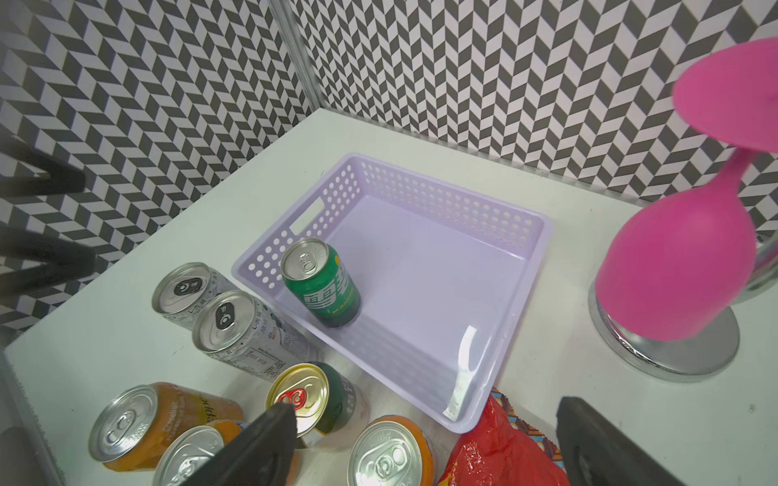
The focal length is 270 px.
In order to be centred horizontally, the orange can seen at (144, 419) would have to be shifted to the right.
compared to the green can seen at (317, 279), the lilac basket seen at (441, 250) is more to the right in this shot.
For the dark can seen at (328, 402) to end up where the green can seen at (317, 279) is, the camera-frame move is 0.031 m left, 0.087 m up and 0.071 m forward.
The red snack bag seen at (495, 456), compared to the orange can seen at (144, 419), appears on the right side in the image.
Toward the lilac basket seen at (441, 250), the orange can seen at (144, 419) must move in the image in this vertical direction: up.
